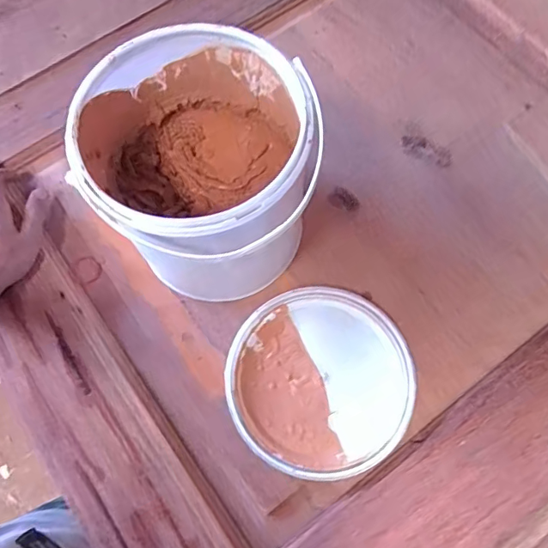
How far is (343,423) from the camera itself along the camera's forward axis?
0.46m

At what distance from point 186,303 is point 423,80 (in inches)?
15.42

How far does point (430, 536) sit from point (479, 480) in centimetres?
6.6

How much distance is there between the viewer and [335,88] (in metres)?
0.59

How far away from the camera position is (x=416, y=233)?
0.53m

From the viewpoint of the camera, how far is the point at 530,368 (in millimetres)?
466

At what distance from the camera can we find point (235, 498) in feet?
1.45

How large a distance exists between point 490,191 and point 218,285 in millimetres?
320

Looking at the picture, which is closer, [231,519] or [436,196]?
[231,519]

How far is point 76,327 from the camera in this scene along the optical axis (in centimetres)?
49.3

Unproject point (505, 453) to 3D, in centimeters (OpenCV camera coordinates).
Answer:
(21.2, 16.5, 44.3)

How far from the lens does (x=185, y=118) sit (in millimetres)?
471

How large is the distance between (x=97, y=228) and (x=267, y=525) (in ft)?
1.14

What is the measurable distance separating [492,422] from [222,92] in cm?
40.0

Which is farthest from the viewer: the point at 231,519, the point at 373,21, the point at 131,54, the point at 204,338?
the point at 373,21

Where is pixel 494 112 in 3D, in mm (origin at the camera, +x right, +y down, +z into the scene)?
(259, -191, 570)

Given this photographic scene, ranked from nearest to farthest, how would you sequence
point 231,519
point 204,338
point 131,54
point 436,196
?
point 131,54 < point 231,519 < point 204,338 < point 436,196

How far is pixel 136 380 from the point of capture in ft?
1.58

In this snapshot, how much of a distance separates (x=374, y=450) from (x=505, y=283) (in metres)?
0.23

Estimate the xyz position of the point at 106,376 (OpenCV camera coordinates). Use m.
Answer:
(-0.166, 0.101, 0.478)

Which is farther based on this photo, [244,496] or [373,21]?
[373,21]

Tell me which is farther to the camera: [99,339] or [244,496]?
[99,339]

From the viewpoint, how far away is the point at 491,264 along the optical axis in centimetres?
51.8
